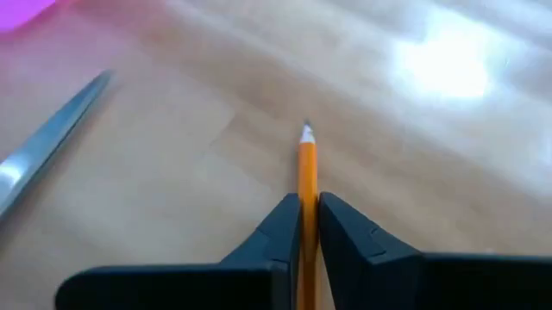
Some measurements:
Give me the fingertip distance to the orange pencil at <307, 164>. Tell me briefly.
That's about 2.4 centimeters.
